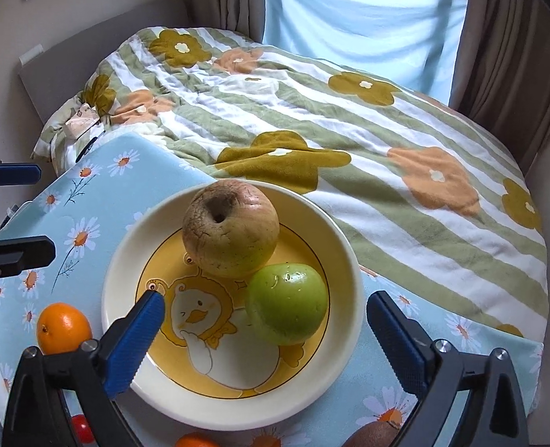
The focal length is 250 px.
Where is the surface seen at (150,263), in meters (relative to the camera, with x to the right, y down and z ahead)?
(-0.112, 0.036, 0.199)

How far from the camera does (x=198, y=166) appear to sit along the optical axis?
0.560m

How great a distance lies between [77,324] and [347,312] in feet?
0.709

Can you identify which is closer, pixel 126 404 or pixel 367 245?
pixel 126 404

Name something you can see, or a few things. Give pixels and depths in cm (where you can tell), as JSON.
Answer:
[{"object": "orange", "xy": [63, 327]}, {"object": "brown kiwi", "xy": [367, 445]}, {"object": "wrinkled brown apple", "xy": [229, 230], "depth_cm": 15.3}, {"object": "cream bowl", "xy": [347, 271], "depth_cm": 17.3}, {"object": "green apple", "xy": [287, 303], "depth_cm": 13.8}]

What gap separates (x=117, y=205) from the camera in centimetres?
25.2

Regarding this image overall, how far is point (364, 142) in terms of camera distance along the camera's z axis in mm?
598

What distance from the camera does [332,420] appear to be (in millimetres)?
134

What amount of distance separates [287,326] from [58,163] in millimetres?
1048

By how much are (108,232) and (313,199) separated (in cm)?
36.5

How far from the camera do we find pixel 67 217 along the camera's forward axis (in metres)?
0.243

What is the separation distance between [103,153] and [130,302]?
0.899 ft

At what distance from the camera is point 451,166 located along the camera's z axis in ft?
1.775

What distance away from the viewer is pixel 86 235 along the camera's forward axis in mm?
227

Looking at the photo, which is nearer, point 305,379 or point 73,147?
point 305,379

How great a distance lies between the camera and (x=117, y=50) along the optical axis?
2.447 ft

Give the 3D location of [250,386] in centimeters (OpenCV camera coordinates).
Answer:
(-1.7, 11.7, 14.6)

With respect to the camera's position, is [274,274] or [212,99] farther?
[212,99]
